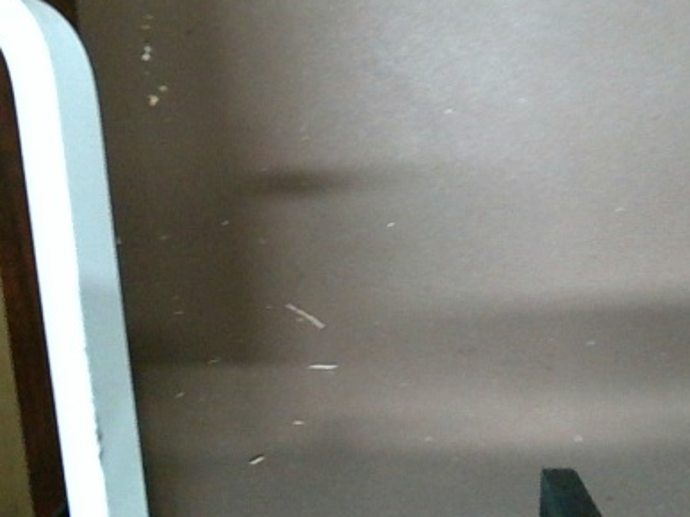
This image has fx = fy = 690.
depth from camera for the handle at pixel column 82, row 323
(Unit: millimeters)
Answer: I'd estimate 121 millimeters.
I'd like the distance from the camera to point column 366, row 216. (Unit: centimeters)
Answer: The camera is 26.4 centimeters from point column 366, row 216.
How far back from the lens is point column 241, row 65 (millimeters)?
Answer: That's 267 millimeters.
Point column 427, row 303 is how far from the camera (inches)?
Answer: Somewhere near 10.4 inches.
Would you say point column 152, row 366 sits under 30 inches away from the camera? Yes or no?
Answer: yes
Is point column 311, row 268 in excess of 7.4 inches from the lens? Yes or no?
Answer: yes
